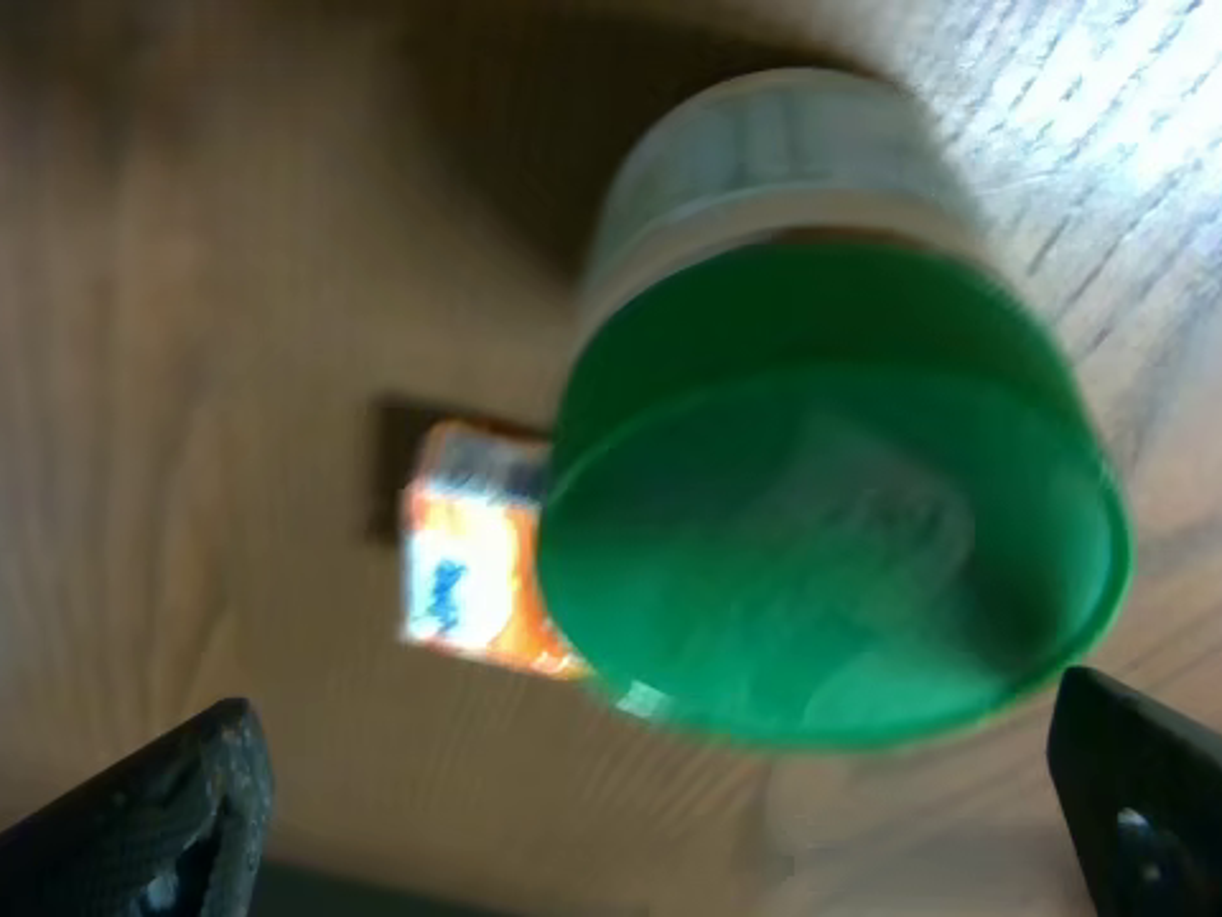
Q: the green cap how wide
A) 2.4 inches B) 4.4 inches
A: A) 2.4 inches
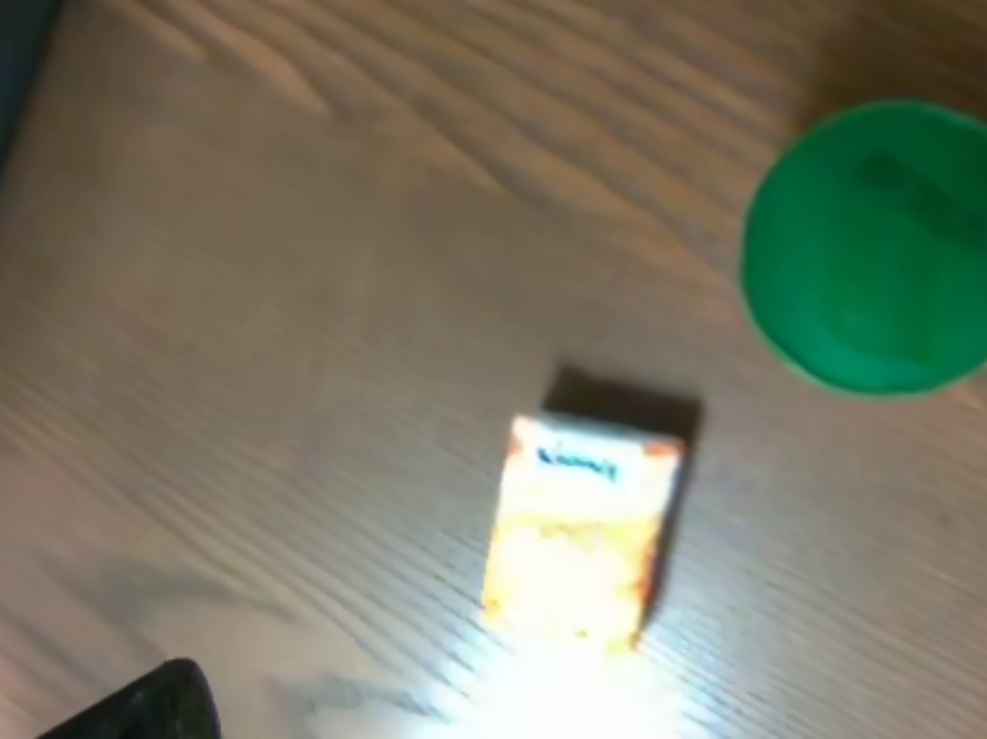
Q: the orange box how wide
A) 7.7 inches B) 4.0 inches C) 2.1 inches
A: C) 2.1 inches
